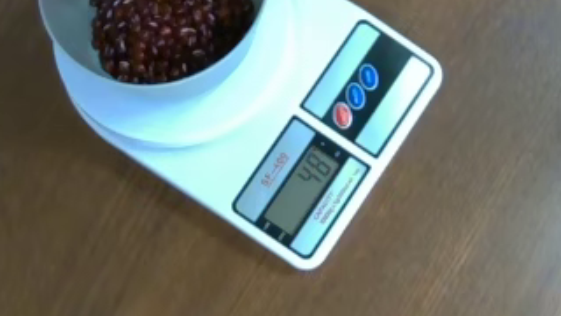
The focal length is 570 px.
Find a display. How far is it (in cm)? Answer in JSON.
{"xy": [309, 179], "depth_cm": 33.7}
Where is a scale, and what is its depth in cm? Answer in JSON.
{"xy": [286, 139], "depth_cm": 33.8}
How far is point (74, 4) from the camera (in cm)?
31.6
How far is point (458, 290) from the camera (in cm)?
34.2
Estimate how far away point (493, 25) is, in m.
0.37
